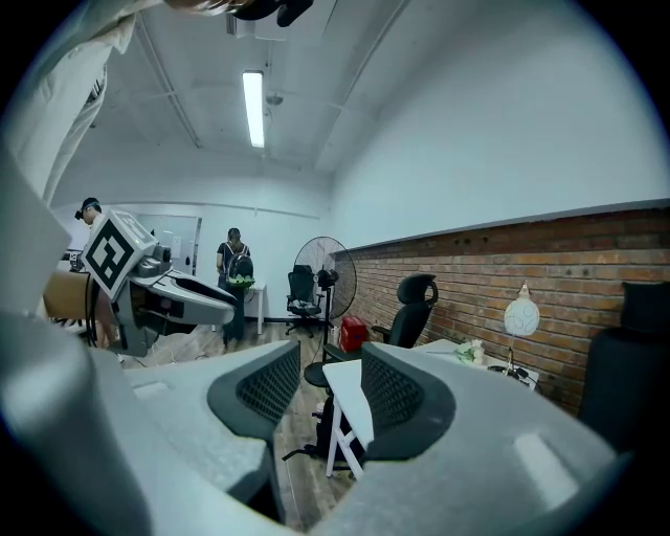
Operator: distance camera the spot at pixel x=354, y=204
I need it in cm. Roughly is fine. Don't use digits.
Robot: Two hundred four centimetres
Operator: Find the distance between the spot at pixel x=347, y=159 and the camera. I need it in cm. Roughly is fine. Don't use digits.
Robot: Two hundred thirty-six centimetres
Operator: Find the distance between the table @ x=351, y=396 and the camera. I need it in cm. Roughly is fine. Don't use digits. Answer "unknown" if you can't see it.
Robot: Forty-three centimetres
